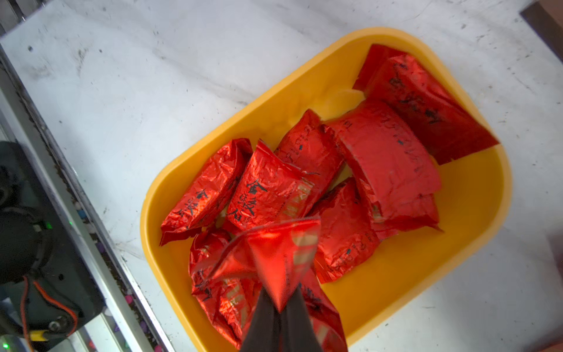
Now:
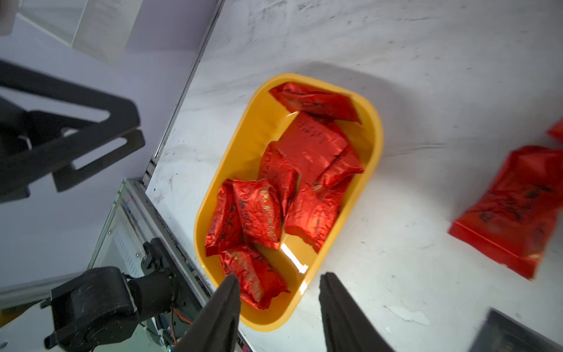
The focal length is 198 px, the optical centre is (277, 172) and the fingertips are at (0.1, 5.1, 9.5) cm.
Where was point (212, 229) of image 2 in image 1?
[189, 207]
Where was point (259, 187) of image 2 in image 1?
[296, 178]
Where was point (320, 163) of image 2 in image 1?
[400, 193]
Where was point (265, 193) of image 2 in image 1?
[303, 191]
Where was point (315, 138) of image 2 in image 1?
[409, 158]
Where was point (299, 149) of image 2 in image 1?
[384, 162]
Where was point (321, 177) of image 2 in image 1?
[391, 209]
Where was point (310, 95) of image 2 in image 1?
[439, 100]
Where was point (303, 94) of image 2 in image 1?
[427, 90]
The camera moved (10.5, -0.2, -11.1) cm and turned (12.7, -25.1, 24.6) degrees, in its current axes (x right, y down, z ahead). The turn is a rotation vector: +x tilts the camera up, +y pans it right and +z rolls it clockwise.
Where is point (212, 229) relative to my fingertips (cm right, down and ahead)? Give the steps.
In image 1: (189, 207)
Lens distortion: small
With the camera's turn undone = (189, 207) rotated by (-12.7, 25.1, -24.6) degrees = (307, 266)
Parallax in x = 307 - 212 = 95 px
Pixels from centre = 307 - 277 = 30 px
Depth = (focal length * move right - pixels from centre * move ahead) / parallax = (198 * 10.5 - 30 * (-11.1)) / 95 = (2079 - (-333)) / 95 = 2412 / 95 = 25.4 cm
Right of the camera ~ -8.4 cm
Down from the camera ~ 6.9 cm
From the fingertips = (right, down, depth) - fingertips = (-8.4, 6.9, 25.4) - (0.1, 5.1, 9.5) = (-8.5, 1.8, 15.9) cm
Between the fingers? no
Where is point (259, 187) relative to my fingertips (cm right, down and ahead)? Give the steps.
In image 1: (296, 178)
Lens distortion: small
With the camera's turn undone = (296, 178) rotated by (-12.7, 25.1, -24.6) degrees = (405, 195)
Parallax in x = 405 - 259 = 146 px
Pixels from centre = 405 - 277 = 128 px
Depth = (focal length * move right - pixels from centre * move ahead) / parallax = (198 * 10.5 - 128 * (-11.1)) / 146 = (2079 - (-1420.8)) / 146 = 3499.8 / 146 = 24.0 cm
Right of the camera = (x - centre x) * depth / focal length = (259 - 277) * 24.0 / 198 = -2.2 cm
Down from the camera = (y - centre y) * depth / focal length = (187 - 172) * 24.0 / 198 = 1.8 cm
From the fingertips = (right, down, depth) - fingertips = (-2.2, 1.8, 24.0) - (0.1, 5.1, 9.5) = (-2.3, -3.3, 14.5) cm
Between the fingers? no
